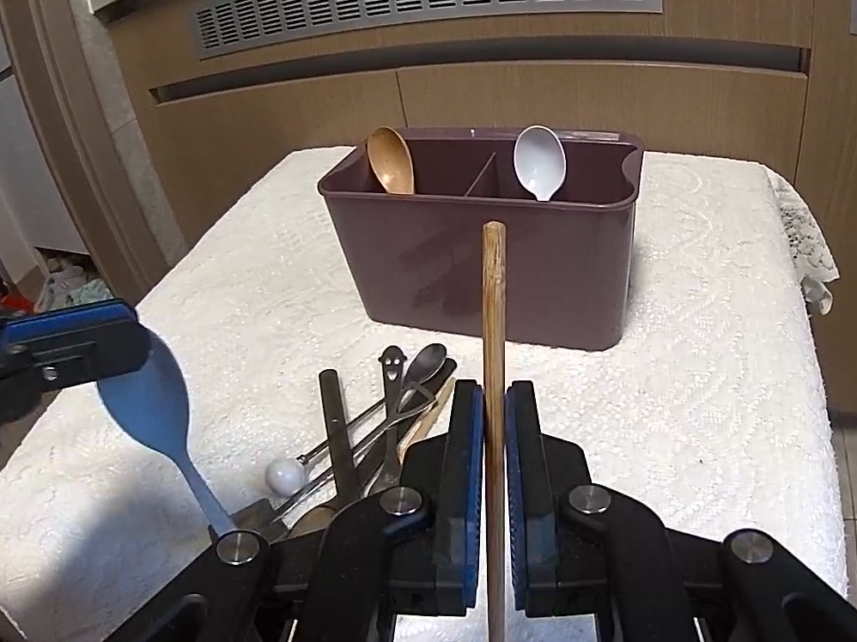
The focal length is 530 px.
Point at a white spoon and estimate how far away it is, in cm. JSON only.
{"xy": [539, 161], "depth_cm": 32.5}
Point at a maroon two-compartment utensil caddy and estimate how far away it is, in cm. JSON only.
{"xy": [568, 269], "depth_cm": 28.6}
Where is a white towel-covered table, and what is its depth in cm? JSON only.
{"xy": [711, 277], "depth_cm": 35.9}
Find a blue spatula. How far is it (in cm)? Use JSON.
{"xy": [153, 406], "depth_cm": 16.0}
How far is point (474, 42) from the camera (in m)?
0.53
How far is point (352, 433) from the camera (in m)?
0.29
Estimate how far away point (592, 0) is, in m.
0.46
